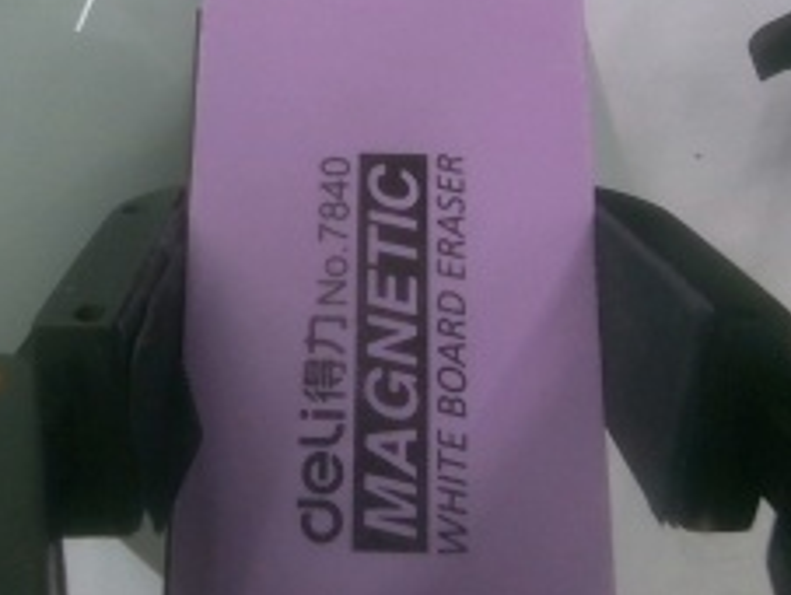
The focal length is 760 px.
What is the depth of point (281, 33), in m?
0.086
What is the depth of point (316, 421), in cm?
7.7
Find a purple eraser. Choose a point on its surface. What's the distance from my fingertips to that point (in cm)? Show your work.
Where the fingertips would meet: pixel (373, 246), depth ≈ 11.4 cm
Purple eraser: pixel (393, 491), depth ≈ 7.6 cm
Ahead = object depth − fingertip depth = 7.6 − 11.4 = -3.8 cm
Right of the fingertips ≈ -0.1 cm
Down from the fingertips ≈ 2.2 cm
Total distance = √(ahead² + right² + down²) = √((-3.8)² + (-0.1)² + 2.2²) = 4.4 cm
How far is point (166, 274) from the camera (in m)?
0.077
